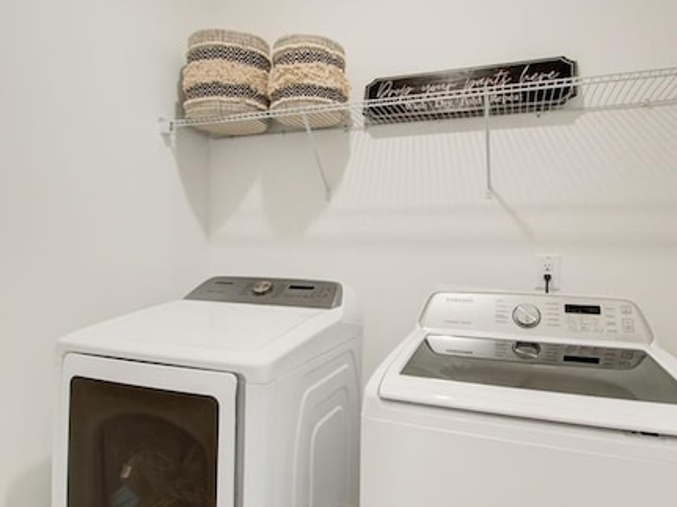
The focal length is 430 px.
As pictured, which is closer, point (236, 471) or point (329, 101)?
point (236, 471)

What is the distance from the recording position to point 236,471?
3.13ft

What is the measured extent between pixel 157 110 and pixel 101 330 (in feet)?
3.21

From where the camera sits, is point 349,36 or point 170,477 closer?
point 170,477

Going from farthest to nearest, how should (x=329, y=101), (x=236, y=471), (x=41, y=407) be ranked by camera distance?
(x=329, y=101) → (x=41, y=407) → (x=236, y=471)

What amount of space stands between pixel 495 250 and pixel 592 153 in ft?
1.56

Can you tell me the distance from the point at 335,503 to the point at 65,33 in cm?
168

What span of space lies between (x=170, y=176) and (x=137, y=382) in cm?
103

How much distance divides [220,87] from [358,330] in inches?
40.3

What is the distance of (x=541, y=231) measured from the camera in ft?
5.07

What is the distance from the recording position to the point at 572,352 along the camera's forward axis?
1141mm

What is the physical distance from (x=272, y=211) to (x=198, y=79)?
24.0 inches

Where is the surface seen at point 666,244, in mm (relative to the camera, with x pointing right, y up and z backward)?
(1111, 32, -1407)

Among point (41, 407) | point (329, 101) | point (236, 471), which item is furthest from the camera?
point (329, 101)

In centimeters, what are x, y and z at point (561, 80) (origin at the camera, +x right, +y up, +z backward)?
(71, 55, -133)

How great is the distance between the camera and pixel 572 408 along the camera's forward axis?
0.79 m

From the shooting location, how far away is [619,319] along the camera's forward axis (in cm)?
122

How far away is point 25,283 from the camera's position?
1.29 metres

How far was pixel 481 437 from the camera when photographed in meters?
0.81

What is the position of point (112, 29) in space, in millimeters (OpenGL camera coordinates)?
(-799, 797, -1541)

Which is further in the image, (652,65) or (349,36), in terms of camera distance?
(349,36)

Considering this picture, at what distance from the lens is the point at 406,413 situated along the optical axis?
0.87 meters

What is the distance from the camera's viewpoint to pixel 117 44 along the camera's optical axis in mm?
1561
